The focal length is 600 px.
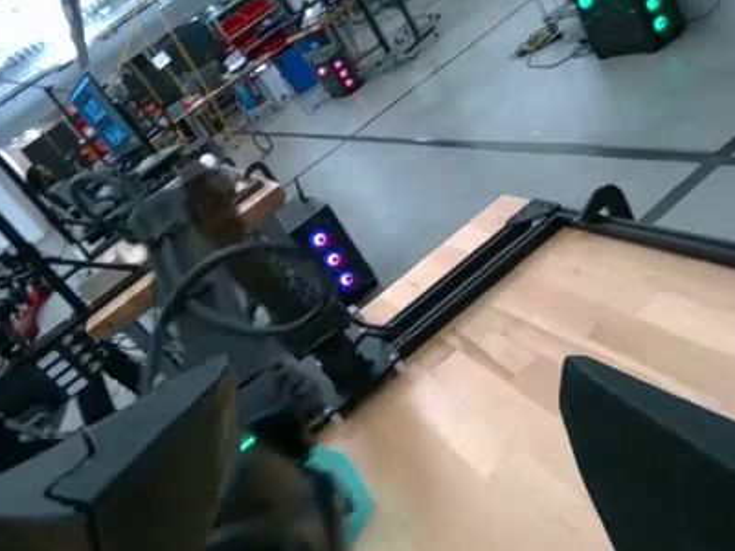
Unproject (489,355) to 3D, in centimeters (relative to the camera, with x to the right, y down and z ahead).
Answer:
(14.6, 9.6, 72.2)

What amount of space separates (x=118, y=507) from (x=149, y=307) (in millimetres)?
1988

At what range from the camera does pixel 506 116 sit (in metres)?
3.84

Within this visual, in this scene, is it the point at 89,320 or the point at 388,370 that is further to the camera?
the point at 89,320

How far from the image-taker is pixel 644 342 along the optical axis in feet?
2.00

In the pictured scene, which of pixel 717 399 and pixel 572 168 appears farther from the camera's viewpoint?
pixel 572 168

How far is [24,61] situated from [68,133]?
64.7cm

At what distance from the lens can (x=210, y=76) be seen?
5477 millimetres

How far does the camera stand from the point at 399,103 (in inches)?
207.52

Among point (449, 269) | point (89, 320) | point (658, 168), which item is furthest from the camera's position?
point (658, 168)

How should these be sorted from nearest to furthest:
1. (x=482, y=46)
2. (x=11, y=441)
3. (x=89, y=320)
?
(x=11, y=441) → (x=89, y=320) → (x=482, y=46)

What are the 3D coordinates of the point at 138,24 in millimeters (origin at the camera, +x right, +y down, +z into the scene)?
(-1969, -2155, 5078)

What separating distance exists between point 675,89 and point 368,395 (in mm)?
2841

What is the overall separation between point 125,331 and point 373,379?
4.678 feet

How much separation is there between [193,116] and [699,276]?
17.932 feet

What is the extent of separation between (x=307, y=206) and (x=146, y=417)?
2.88 meters

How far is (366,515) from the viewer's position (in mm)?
621

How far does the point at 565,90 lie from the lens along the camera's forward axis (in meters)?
3.68

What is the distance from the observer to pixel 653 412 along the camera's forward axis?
82mm

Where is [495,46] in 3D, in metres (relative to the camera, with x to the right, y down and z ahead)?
(1.086, -1.951, 5.139)

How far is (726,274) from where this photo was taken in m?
0.62

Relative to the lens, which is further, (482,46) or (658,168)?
(482,46)

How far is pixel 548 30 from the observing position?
4569 millimetres
